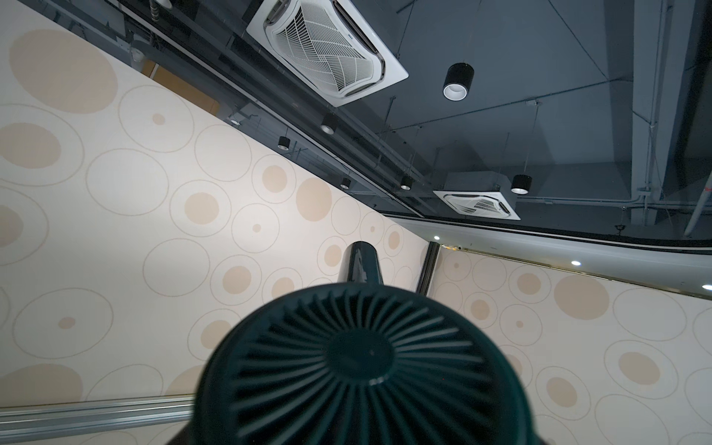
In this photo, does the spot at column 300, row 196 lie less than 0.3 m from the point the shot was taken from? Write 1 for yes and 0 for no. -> 0
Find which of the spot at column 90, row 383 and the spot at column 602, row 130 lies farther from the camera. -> spot at column 602, row 130
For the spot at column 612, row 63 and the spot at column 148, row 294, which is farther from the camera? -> spot at column 612, row 63
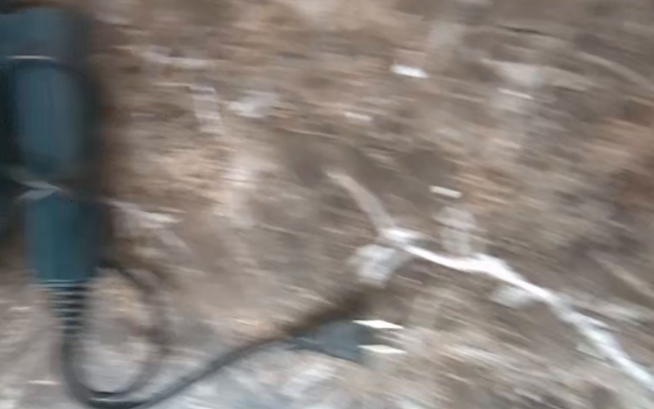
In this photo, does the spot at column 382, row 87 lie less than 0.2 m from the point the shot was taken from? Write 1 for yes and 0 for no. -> 0
